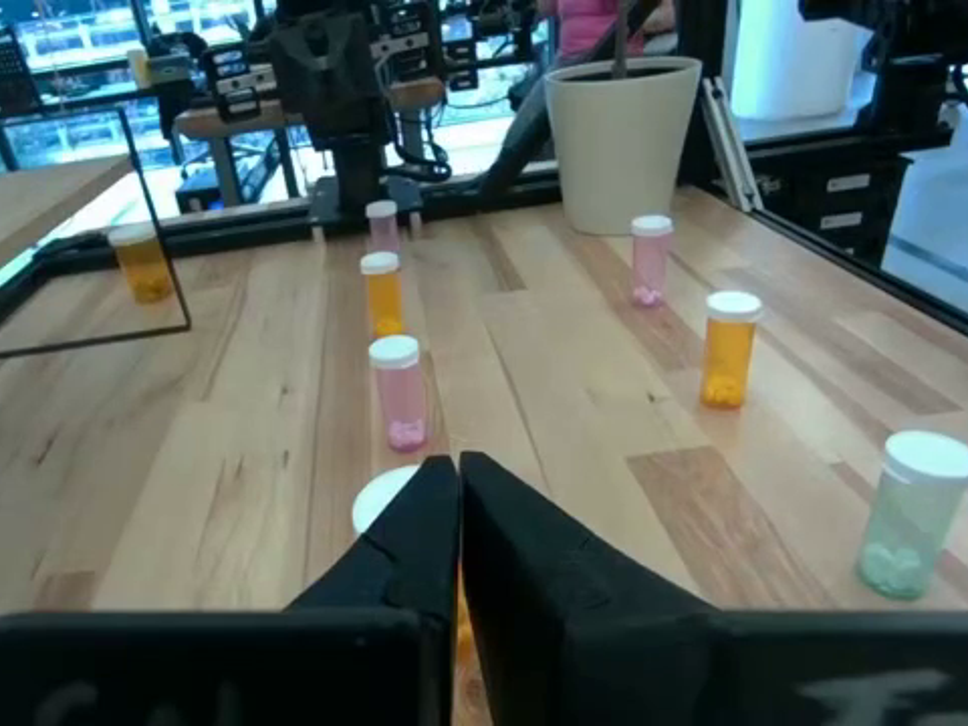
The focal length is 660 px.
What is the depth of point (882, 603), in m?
0.25
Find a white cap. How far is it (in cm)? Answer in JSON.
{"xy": [930, 456], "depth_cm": 22.3}
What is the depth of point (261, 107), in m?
0.53
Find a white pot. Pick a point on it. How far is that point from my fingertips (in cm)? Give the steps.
Where the fingertips would meet: pixel (452, 483), depth ≈ 11.0 cm
White pot: pixel (620, 119), depth ≈ 55.9 cm
Ahead = object depth - fingertip depth = 55.9 - 11.0 = 44.9 cm
Right of the fingertips ≈ 18.6 cm
Down from the fingertips ≈ -23.3 cm
Straight-line distance = √(ahead² + right² + down²) = √(44.9² + 18.6² + (-23.3)²) = 53.9 cm
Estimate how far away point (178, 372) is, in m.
0.49
